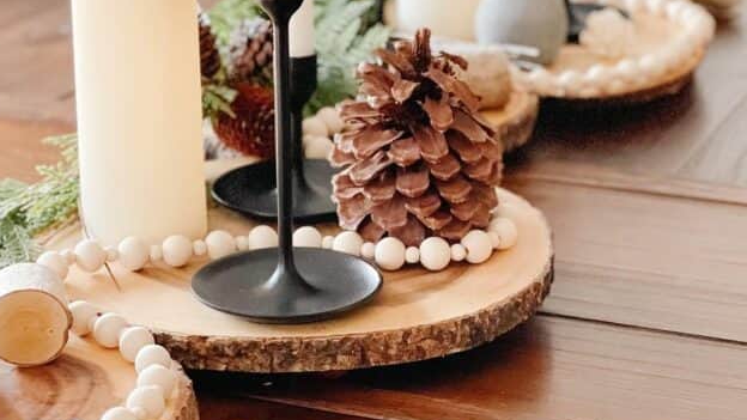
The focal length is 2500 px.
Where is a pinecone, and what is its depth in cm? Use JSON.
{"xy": [415, 148], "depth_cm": 131.2}
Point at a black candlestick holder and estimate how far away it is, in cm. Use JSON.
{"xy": [285, 266], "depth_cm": 127.0}
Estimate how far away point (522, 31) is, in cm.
164.2
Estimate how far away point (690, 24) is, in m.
1.728
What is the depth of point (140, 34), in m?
1.306
